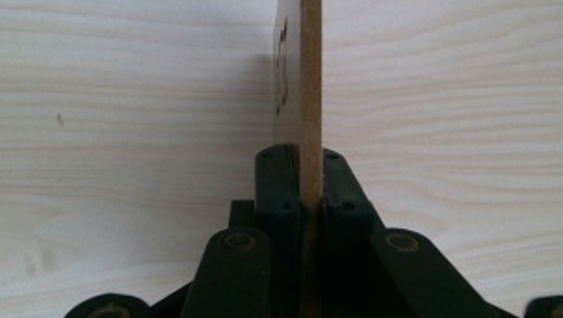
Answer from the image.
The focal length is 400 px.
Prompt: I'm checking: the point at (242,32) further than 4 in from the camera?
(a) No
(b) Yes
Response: b

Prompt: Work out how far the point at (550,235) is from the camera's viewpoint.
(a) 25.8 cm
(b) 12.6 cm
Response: a

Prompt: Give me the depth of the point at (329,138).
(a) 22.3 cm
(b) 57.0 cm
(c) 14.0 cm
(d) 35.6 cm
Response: a

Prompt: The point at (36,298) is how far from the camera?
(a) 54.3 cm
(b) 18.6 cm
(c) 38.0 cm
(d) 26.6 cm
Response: b

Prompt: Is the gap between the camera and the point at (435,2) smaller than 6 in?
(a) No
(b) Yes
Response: a

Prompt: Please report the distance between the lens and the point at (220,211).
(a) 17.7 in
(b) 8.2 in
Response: b

